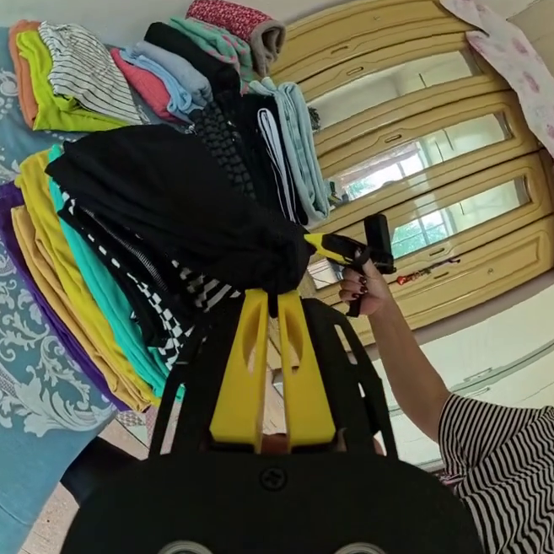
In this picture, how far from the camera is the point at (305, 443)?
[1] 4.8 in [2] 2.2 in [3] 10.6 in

[2]

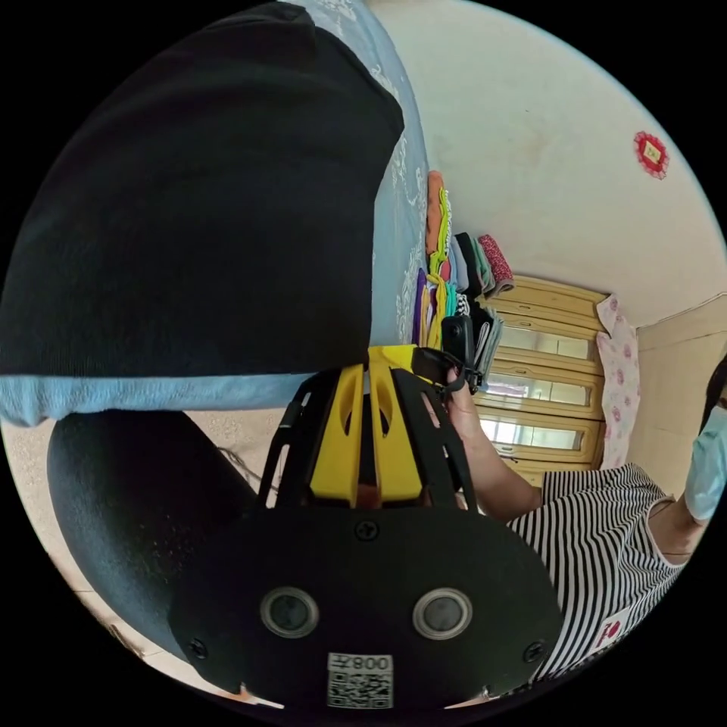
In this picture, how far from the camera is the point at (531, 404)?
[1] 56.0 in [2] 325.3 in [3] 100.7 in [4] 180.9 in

[1]

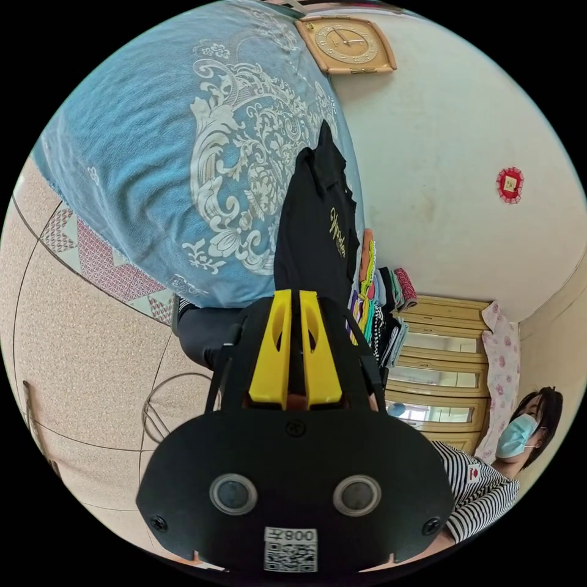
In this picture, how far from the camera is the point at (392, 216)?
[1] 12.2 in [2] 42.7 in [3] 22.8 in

[2]

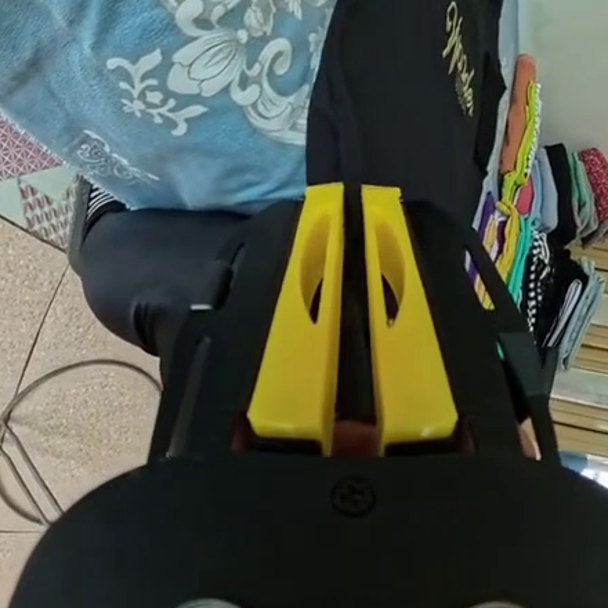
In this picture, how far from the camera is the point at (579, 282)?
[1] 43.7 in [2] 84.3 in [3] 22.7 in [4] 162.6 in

[1]

